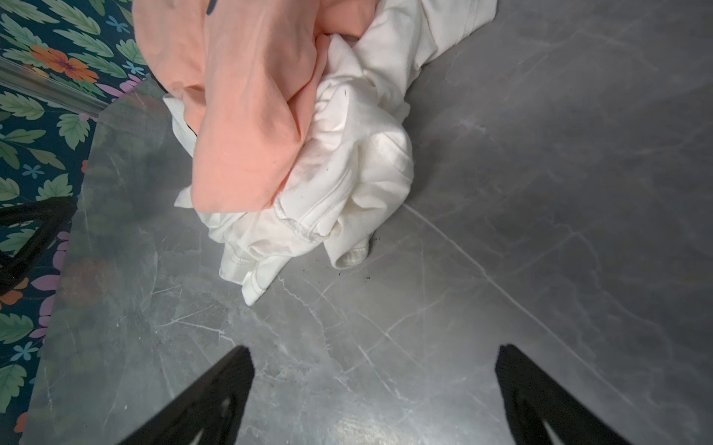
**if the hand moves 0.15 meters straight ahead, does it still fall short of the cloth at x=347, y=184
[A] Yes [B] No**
B

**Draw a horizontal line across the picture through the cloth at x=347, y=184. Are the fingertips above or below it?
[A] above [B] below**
B

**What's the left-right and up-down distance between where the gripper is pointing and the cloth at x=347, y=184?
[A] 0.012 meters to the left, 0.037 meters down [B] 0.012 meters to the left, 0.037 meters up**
B

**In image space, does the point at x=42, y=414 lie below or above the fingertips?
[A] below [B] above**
A

